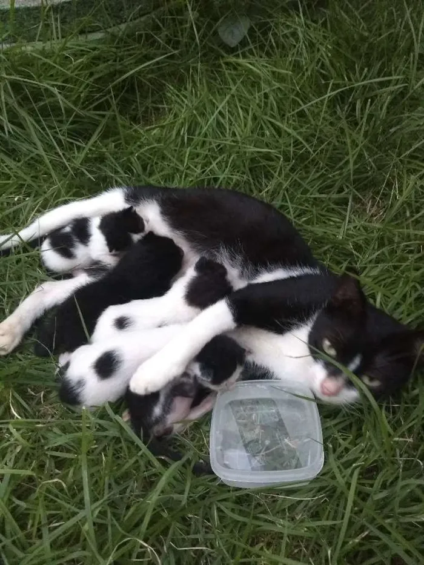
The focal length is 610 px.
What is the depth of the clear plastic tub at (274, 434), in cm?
66.5
